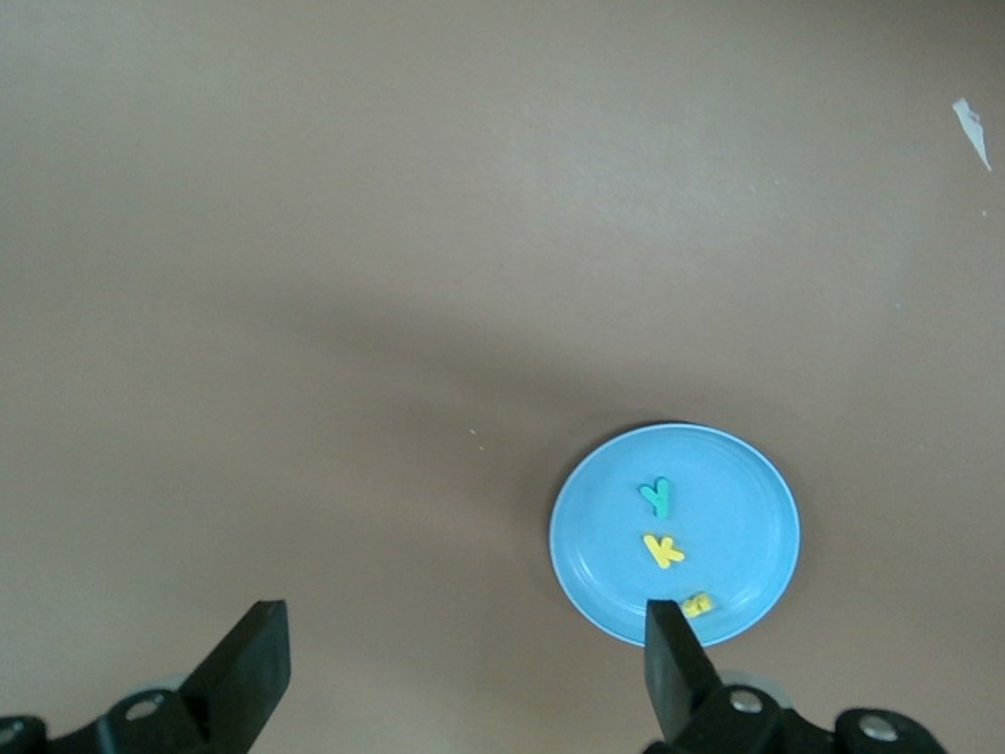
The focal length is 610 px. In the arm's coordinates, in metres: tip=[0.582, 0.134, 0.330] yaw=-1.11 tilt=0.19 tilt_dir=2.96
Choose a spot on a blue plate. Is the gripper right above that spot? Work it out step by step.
Blue plate: at (724, 503)
Spot straight below the gripper: (541, 361)
Error right in the picture ≈ 0.149 m
Error up in the picture ≈ -0.115 m
Picture right, in the arm's axes = (cos(yaw), sin(yaw)) = (cos(-1.11), sin(-1.11)) = (0.445, -0.896)
Picture up, in the arm's axes = (-sin(yaw), cos(yaw)) = (0.896, 0.445)
Move = error right * picture right + error up * picture up = 0.149 * (0.445, -0.896) + (-0.115) * (0.896, 0.445) = (-0.037, -0.185) m
Goal = tip + move = (0.582, 0.134) + (-0.037, -0.185) = (0.545, -0.051) m
Distance to move = sqrt((-0.037)^2 + (-0.185)^2) = 0.189 m
Lined up (within 0.02 m)? 0.189 >= 0.02, so no
